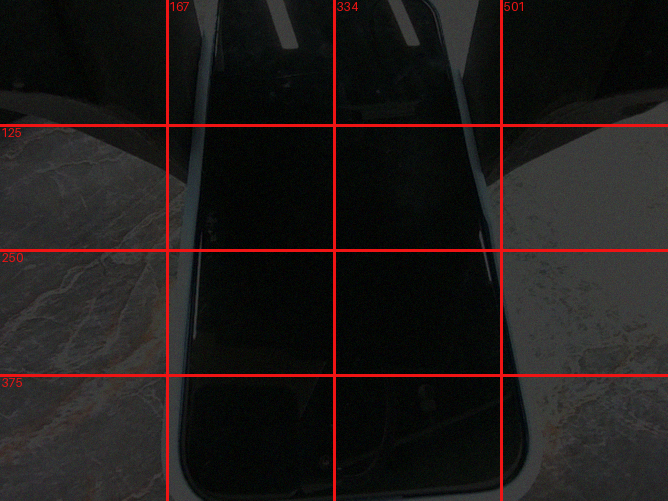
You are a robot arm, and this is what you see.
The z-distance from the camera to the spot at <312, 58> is 5.1 inches.
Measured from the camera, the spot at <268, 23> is 5.2 inches away.
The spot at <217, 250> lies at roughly 4.2 inches from the camera.
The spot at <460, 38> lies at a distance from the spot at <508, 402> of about 6.4 inches.
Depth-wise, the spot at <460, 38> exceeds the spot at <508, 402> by 3.7 inches.
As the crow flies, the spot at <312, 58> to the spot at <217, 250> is 2.6 inches.
